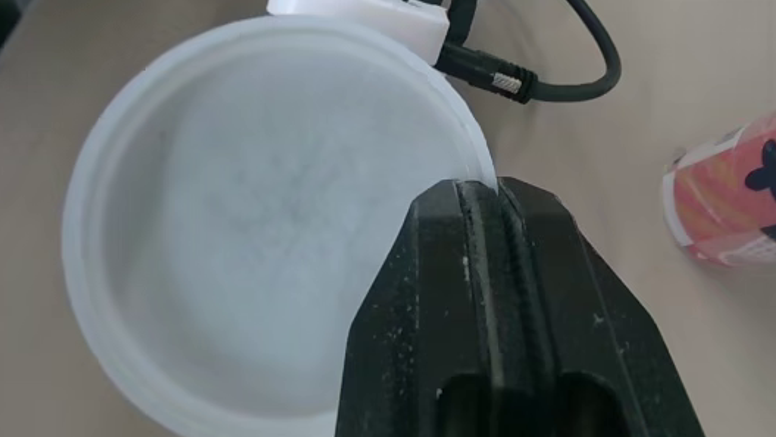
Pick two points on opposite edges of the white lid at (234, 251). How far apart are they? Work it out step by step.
Physical size ≈ 7.0 cm
Opposite edges: (138, 407), (371, 32)
Size in pixels = √((371 − 138)² + (407 − 32)²) = 441 px
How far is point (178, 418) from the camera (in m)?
0.088
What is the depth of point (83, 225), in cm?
8.9
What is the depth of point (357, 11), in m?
0.171
